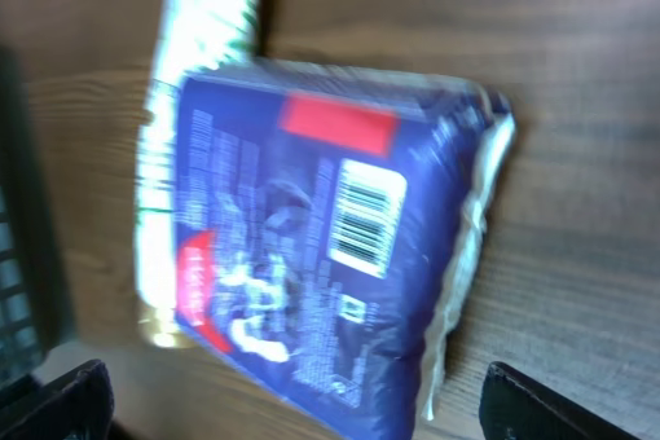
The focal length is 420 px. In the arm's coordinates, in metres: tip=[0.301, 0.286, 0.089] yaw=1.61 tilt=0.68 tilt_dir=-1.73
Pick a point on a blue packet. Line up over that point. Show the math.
Blue packet: pixel (339, 159)
Spot straight below the gripper: (385, 310)
Offset right in the picture ~ -0.017 m
Offset up in the picture ~ 0.045 m
Picture right, in the arm's axes = (cos(yaw), sin(yaw)) = (cos(1.61), sin(1.61)) = (-0.039, 0.999)
Picture up, in the arm's axes = (-sin(yaw), cos(yaw)) = (-0.999, -0.039)
Move = offset right * picture right + offset up * picture up = -0.017 * (-0.039, 0.999) + 0.045 * (-0.999, -0.039) = (-0.044, -0.019) m
Target = tip + move = (0.301, 0.286) + (-0.044, -0.019) = (0.257, 0.267) m
Distance to move = sqrt((-0.044)**2 + (-0.019)**2) = 0.048 m
Lined up to begin with (within 0.02 m)? 0.048 >= 0.02, so no
